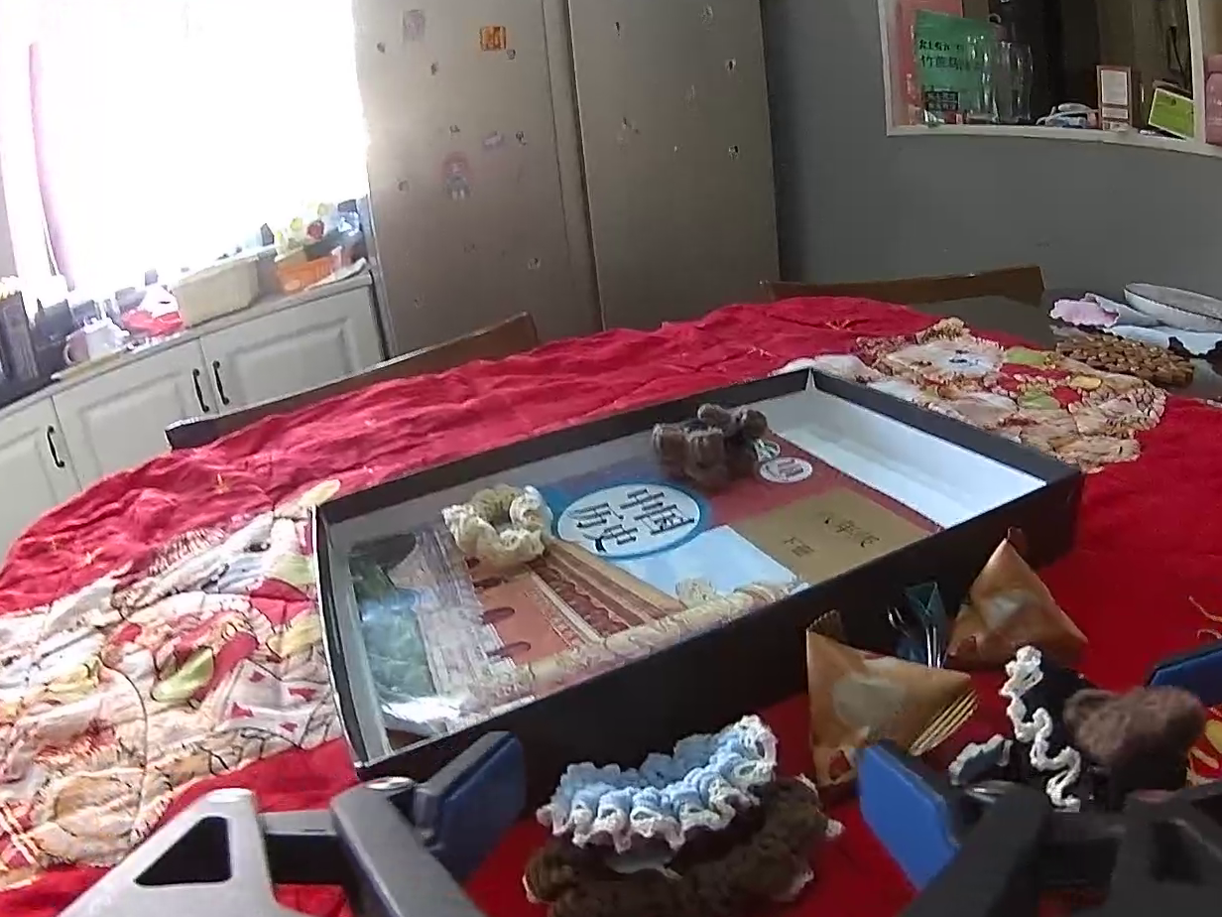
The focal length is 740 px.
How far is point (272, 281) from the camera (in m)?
1.569
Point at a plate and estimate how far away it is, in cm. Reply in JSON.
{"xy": [1188, 312], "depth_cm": 69.3}
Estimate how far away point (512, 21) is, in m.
1.143
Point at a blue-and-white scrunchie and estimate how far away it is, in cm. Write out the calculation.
Pixel: (697, 787)
Edge pixels: (550, 827), (774, 765)
Size in the image = √((774 − 550)² + (827 − 765)²) = 232 px
Actual size ≈ 6.0 cm
Depth = focal length × actual size / size in the image = 740 × 6.0 / 232 = 19.1 cm
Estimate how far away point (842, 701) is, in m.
0.212
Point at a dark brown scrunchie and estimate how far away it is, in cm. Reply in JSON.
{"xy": [731, 872], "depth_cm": 17.3}
